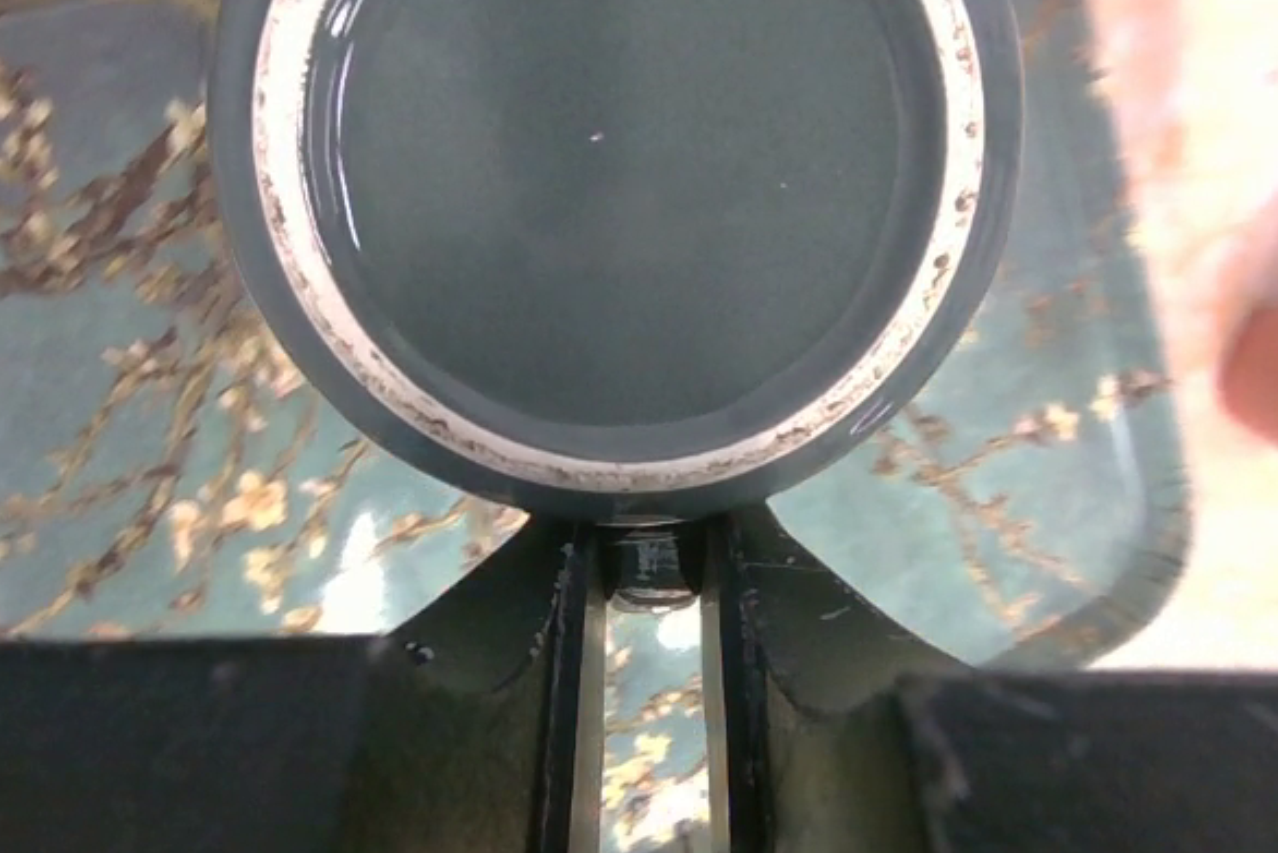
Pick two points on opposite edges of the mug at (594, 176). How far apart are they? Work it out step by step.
True size ≈ 7.8 cm
Endpoints: (216, 176), (1015, 176)
Size in pixels = 1015 − 216 = 799 px
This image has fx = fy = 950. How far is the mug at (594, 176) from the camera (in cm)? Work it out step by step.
Depth = focal length × true size / size in pixels = 950 × 7.8 / 799 = 9.3 cm
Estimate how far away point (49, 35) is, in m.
0.225
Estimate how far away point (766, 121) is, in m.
0.091
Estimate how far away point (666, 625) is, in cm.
29.2
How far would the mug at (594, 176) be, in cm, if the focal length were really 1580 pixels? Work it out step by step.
Depth = focal length × true size / size in pixels = 1580 × 7.8 / 799 = 15.4 cm
